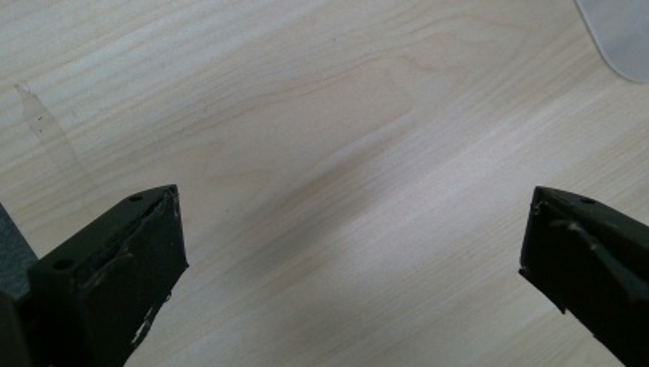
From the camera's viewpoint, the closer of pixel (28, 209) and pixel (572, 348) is pixel (28, 209).
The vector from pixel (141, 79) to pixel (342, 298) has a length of 13.1cm.
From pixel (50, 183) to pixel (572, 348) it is 26.0cm.
